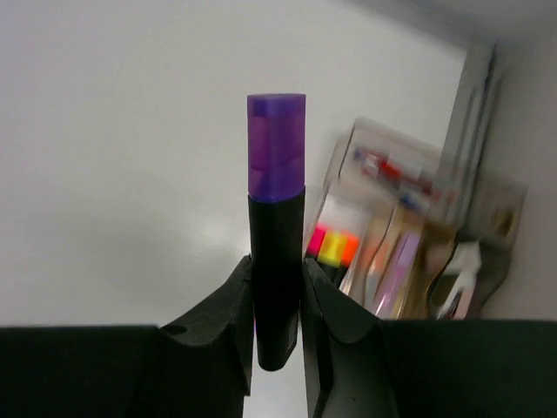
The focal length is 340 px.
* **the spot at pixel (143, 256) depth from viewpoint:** 38.7 centimetres
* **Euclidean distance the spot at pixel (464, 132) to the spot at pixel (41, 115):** 54.9 centimetres
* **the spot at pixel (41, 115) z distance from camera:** 38.5 centimetres
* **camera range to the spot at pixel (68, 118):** 39.0 centimetres
